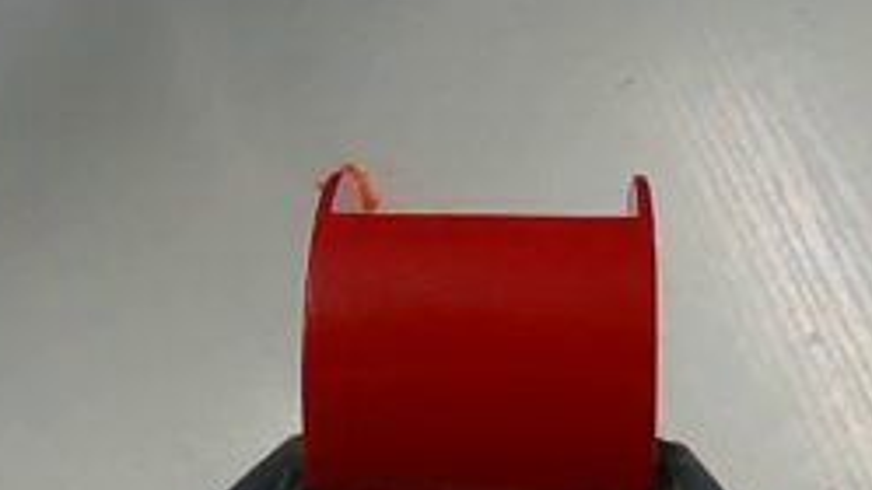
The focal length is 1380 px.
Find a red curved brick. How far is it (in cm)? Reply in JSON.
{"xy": [481, 432], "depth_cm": 12.3}
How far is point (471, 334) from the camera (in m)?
0.122
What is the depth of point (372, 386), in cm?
12.2
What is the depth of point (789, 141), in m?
0.464
